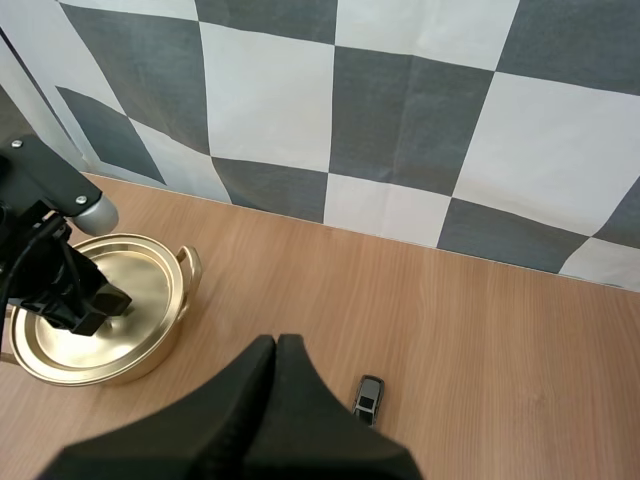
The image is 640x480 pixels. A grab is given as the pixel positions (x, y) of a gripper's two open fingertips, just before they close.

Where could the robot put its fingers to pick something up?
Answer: [[345, 391], [390, 407]]

